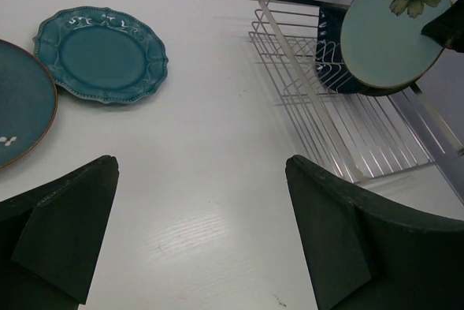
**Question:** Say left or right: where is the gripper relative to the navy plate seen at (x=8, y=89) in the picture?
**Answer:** right

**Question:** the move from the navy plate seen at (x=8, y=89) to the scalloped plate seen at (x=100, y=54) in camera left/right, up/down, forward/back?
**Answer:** 0.09 meters right, then 0.07 meters up, then 0.09 meters forward

